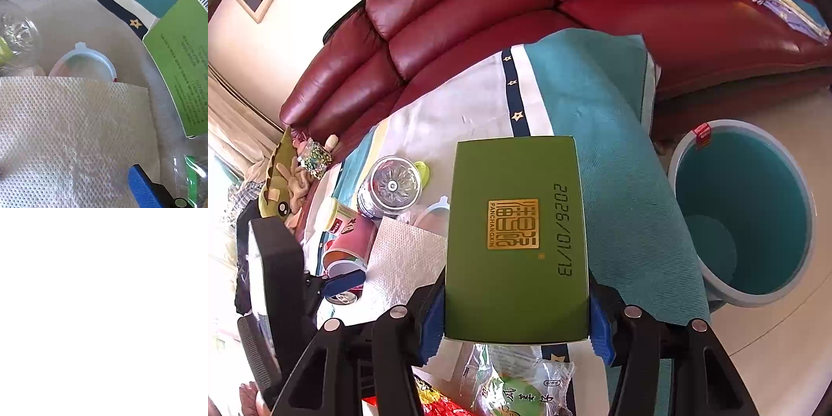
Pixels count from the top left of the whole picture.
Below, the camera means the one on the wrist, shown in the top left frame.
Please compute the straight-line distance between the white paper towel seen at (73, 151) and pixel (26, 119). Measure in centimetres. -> 4.0
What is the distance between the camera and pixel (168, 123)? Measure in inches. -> 6.1
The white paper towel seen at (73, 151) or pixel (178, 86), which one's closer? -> white paper towel seen at (73, 151)
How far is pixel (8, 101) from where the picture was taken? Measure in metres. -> 0.115
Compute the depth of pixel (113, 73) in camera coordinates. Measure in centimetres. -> 15.7
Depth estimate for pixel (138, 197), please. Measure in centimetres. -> 9.5
